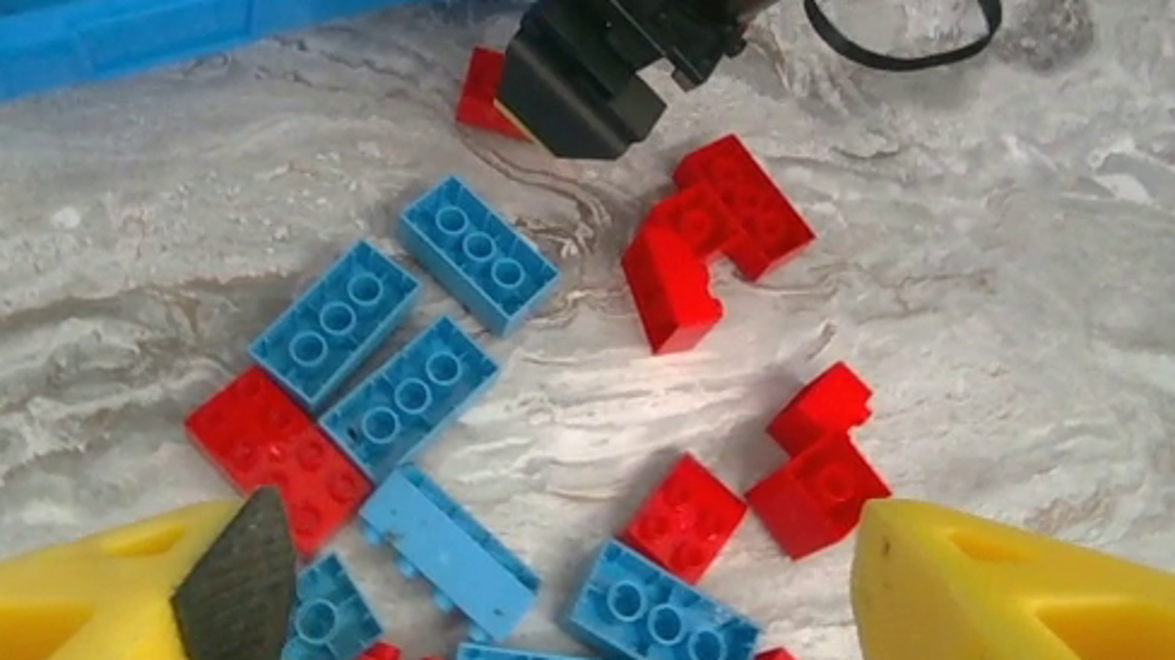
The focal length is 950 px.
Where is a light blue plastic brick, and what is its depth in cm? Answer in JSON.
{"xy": [477, 579], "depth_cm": 30.8}
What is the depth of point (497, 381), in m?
0.38
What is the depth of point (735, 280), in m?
0.43
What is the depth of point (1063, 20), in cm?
59.7
